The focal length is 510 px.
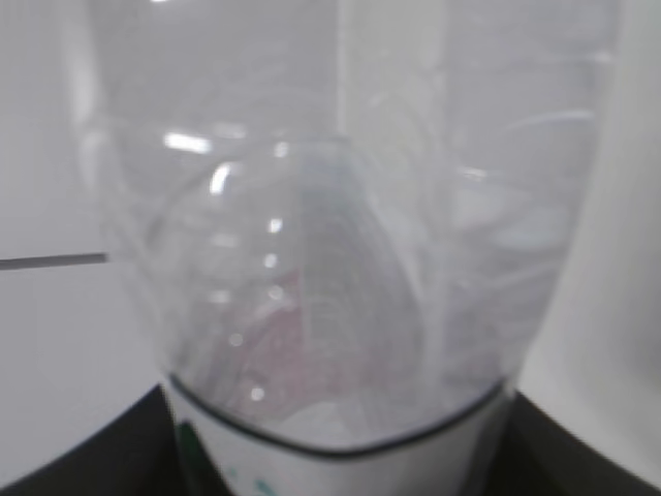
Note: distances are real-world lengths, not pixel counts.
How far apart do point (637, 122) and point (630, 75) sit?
21mm

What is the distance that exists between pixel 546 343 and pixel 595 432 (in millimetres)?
58

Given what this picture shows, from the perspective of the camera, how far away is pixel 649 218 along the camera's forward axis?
0.222m

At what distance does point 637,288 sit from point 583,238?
0.045m

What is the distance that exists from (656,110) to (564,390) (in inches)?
6.61

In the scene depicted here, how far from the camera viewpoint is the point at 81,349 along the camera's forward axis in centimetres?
38.7

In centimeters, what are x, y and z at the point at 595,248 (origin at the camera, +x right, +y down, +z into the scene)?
(13.5, 0.9, 26.2)

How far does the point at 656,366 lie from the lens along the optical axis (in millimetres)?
224

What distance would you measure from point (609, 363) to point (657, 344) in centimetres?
3.8

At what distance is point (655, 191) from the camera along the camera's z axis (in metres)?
0.217

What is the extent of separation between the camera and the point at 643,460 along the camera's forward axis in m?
0.236

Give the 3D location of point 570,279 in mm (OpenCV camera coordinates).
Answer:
(134, 27, 285)

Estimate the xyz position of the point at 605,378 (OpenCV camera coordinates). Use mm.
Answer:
(140, 75, 261)

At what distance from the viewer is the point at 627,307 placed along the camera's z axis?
0.241 m

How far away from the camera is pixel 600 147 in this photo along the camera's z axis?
0.250 metres

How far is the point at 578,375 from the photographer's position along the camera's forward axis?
0.935 feet

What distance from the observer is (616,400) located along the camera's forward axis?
9.99 inches
